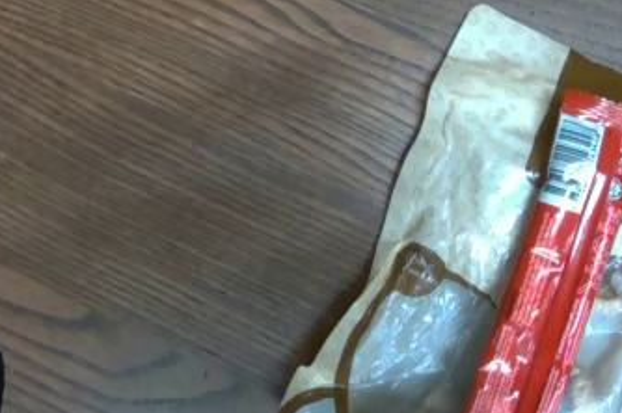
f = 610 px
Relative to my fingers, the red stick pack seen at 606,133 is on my right.
